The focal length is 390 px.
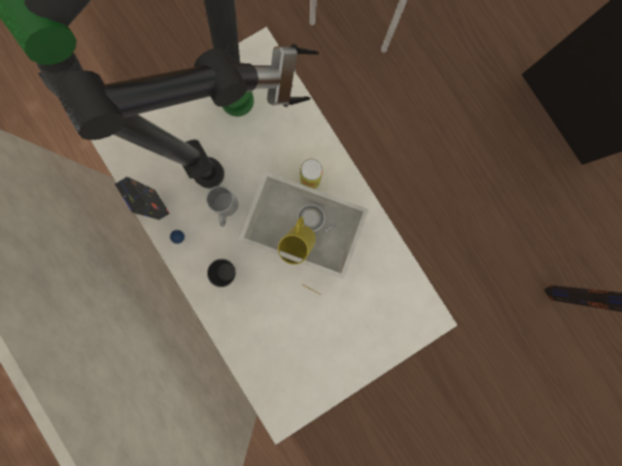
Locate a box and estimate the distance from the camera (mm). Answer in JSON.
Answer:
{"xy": [142, 199], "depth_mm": 966}

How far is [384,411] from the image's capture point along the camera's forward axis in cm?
179.5

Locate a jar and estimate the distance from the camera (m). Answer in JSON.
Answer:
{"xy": [311, 173], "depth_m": 1.020}

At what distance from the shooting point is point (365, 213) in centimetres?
104.2

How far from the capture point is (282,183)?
1.075 m

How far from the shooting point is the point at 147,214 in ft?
3.385

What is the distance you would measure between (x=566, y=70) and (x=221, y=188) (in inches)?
63.10

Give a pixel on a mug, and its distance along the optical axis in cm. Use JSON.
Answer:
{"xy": [222, 202], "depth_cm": 114.9}

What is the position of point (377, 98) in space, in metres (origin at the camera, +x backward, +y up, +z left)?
(-1.896, 0.663, -0.328)

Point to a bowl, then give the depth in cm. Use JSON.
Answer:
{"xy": [312, 216], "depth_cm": 115.0}

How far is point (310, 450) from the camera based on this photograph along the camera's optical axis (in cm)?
177.4

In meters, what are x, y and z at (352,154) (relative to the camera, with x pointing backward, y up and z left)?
(-1.873, 0.380, -0.201)

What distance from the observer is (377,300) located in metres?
1.146

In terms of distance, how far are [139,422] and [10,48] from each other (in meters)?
1.998

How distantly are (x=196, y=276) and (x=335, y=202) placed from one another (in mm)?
464

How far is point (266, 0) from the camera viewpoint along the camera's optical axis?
1914 millimetres

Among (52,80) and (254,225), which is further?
(254,225)

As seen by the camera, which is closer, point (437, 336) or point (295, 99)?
point (295, 99)

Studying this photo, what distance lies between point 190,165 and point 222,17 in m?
0.336

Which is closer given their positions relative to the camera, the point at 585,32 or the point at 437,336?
the point at 437,336

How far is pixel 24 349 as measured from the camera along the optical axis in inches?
25.11
